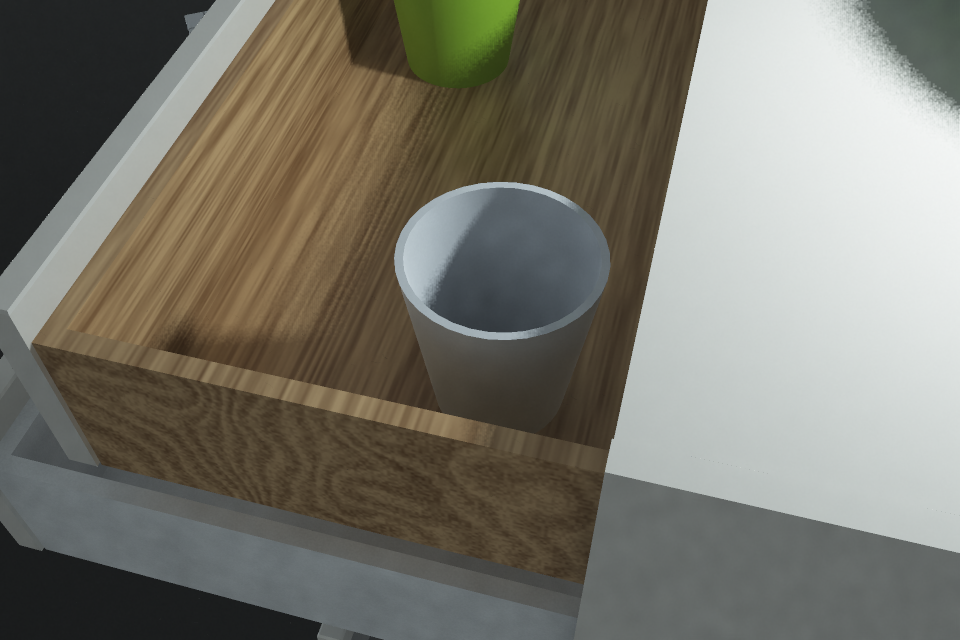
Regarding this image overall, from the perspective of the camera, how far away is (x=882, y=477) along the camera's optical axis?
0.248 m

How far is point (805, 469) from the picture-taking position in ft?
0.819

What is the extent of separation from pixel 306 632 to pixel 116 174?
1169 millimetres

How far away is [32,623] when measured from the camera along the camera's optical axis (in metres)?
1.403

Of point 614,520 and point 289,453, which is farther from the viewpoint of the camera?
point 289,453

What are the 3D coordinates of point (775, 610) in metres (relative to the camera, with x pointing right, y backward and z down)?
(0.085, -0.280, 0.083)

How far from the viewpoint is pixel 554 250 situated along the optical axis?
0.362 metres

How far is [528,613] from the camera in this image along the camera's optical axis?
371 mm

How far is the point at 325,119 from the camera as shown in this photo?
0.497 metres

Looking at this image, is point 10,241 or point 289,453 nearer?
point 289,453

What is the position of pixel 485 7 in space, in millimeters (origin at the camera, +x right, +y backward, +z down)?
(3, -472, -151)

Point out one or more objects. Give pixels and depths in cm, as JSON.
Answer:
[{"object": "cup", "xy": [503, 286], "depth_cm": 38.3}]

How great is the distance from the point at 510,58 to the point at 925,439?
1.112ft

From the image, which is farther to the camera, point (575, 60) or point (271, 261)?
point (575, 60)

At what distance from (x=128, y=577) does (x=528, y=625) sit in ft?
4.017

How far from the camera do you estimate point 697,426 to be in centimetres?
25.8

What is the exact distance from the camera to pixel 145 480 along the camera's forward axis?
0.483 meters

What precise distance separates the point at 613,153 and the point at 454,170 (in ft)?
0.259
